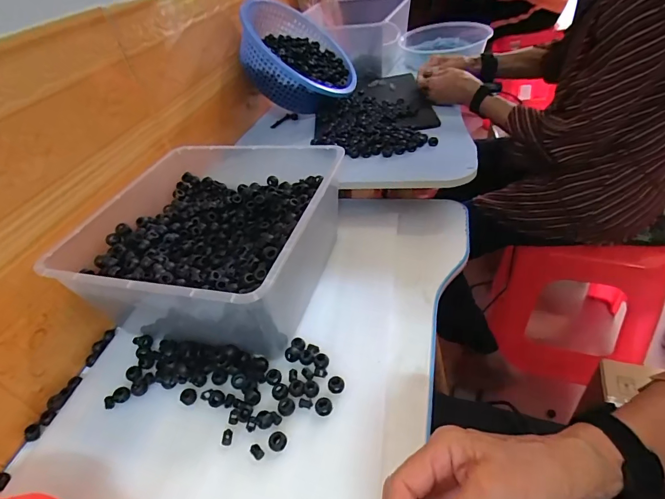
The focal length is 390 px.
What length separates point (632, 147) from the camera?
0.634m

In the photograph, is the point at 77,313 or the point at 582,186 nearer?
the point at 77,313

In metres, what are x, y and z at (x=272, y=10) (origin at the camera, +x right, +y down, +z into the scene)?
(-0.141, -0.566, 0.917)

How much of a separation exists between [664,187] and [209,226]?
2.523 feet

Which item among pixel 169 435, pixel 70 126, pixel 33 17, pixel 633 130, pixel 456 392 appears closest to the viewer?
pixel 169 435

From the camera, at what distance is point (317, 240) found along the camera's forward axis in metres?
0.609

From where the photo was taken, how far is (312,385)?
42.4 cm

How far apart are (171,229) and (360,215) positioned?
304mm

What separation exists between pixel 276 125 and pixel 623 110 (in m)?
0.657

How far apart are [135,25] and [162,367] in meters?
0.499

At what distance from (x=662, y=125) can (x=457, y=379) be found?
2.327 feet

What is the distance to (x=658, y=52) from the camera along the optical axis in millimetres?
525

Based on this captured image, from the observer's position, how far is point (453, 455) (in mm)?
254

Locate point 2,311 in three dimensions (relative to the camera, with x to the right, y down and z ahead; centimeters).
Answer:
(-35.5, 6.6, 41.7)

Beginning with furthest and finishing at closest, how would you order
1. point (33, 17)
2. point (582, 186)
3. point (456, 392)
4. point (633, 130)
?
point (33, 17)
point (456, 392)
point (582, 186)
point (633, 130)

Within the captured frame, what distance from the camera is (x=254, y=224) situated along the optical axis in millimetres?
574

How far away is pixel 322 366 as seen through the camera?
1.450 ft

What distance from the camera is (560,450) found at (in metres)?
0.248

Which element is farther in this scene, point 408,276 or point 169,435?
point 408,276

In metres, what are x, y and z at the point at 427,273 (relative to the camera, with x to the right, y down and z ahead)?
(0.136, 0.034, 0.553)

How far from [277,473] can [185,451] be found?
10.4cm

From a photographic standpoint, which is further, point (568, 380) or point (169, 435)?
point (568, 380)

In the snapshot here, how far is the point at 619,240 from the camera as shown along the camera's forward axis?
2.438 feet
